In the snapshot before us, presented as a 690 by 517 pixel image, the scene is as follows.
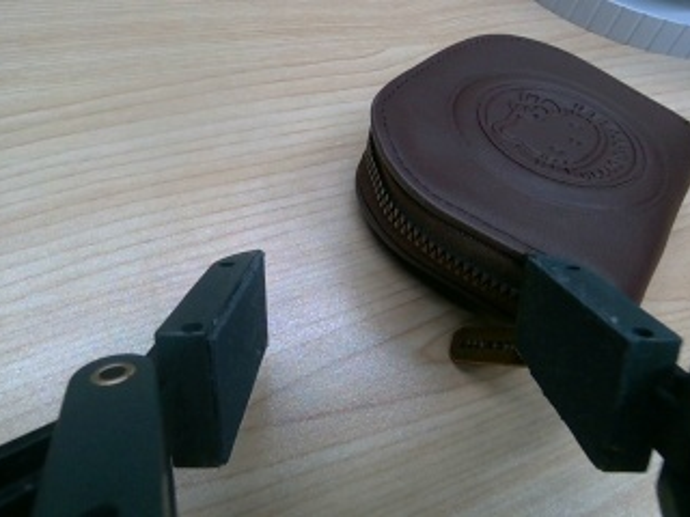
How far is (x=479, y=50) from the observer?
0.155m

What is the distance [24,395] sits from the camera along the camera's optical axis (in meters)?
0.106

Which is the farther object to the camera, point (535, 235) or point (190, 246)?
point (190, 246)

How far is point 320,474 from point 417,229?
0.064 metres

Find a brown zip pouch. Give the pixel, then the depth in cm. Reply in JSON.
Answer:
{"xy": [540, 151], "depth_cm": 13.0}

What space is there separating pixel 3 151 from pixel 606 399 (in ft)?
0.561

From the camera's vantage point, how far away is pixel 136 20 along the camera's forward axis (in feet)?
0.622

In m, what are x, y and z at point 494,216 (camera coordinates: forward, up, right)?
(0.115, 0.010, 0.037)

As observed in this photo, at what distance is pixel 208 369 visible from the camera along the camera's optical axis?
0.226 ft

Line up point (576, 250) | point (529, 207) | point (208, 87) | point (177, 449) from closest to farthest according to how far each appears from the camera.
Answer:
point (177, 449) → point (576, 250) → point (529, 207) → point (208, 87)

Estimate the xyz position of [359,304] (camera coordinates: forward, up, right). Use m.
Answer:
(0.131, -0.013, 0.004)

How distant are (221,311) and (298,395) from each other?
1.88 inches

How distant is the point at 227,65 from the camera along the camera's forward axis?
181 mm

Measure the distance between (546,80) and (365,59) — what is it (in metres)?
0.076

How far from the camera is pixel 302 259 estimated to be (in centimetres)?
13.6

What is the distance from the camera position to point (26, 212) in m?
0.133

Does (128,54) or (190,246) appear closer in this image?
(190,246)

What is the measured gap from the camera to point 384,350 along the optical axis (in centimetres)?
12.4
